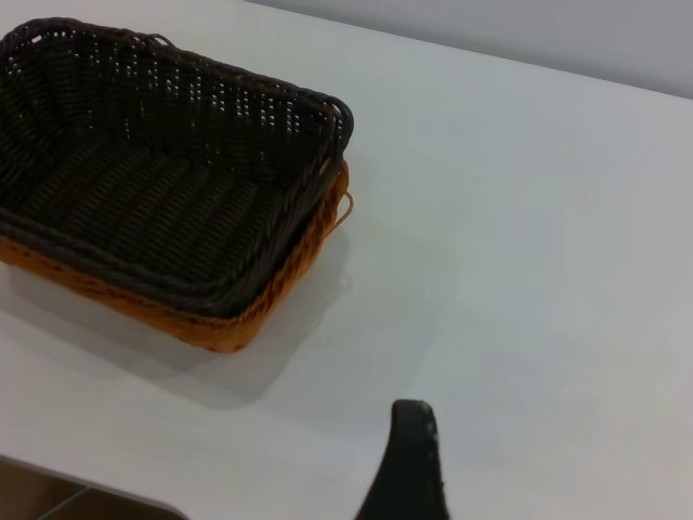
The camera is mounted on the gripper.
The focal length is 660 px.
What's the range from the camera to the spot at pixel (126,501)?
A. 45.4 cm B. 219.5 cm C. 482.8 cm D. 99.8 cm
A
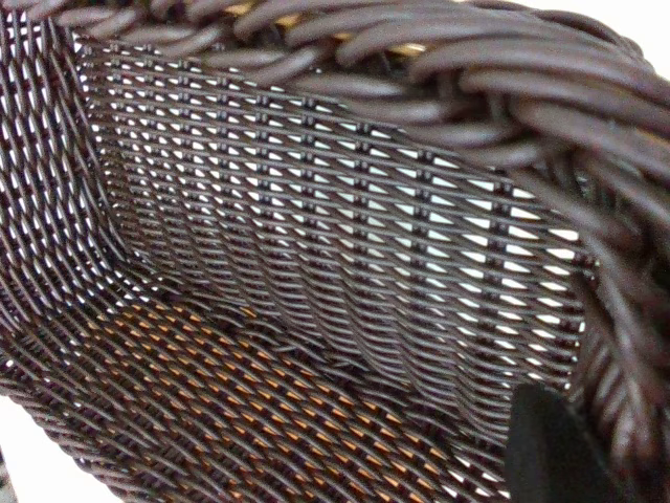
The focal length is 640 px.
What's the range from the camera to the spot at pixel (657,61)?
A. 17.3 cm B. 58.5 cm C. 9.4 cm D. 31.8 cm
D
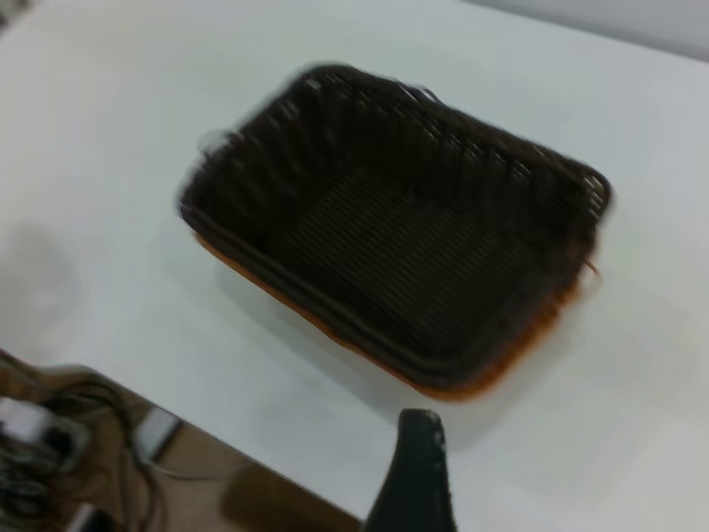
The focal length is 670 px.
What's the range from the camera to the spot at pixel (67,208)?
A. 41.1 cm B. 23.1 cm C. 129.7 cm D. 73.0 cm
D
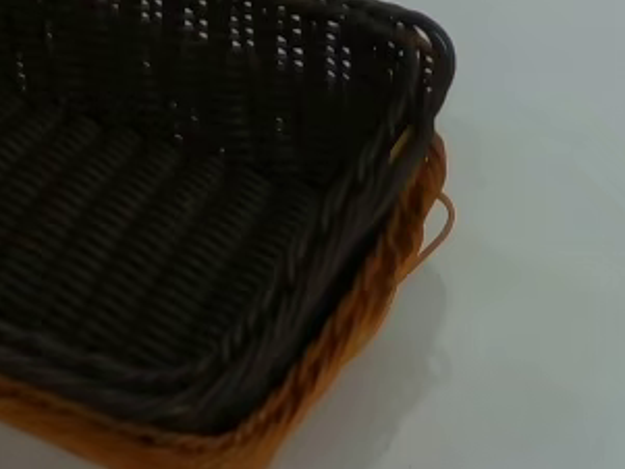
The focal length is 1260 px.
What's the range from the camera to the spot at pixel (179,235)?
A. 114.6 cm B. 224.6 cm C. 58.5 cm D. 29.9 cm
C
